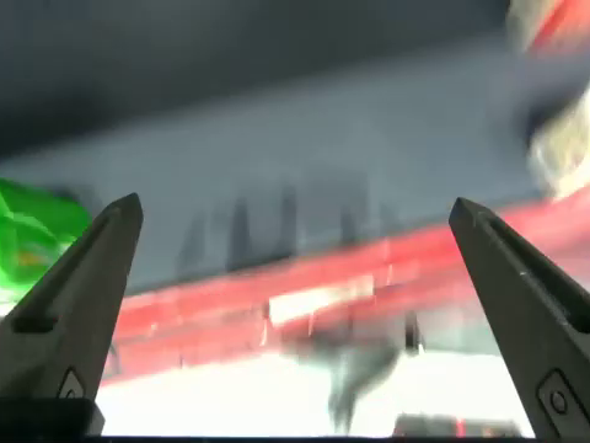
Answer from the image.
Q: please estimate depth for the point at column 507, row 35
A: ~0.332 m
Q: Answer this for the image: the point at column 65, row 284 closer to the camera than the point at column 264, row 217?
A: yes
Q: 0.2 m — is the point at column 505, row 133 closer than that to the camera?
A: no
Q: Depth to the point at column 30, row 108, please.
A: ~0.331 m
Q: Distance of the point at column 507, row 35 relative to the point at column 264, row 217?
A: ~0.244 m
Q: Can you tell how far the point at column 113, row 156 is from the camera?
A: ~0.315 m
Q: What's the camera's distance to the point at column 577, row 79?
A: ~0.318 m
